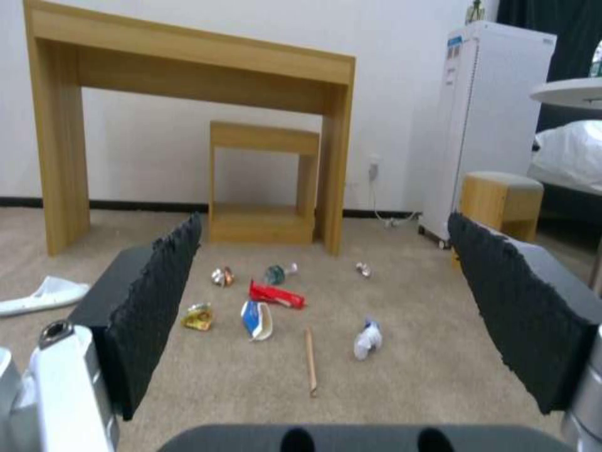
The spot at <194, 332> has a depth from the camera of 0.95 meters.
The spot at <491, 58> and the spot at <194, 332> sit about 1.85 meters from each other.
The spot at <424, 128> has a depth from the camera of 2.28 meters.
From the viewpoint of this photo, the spot at <491, 58> is 1.66 meters away.
